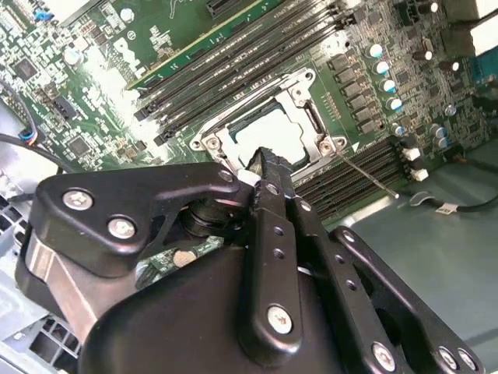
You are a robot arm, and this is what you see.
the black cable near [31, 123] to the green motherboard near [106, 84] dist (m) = 0.055
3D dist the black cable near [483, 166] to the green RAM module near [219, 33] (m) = 0.198
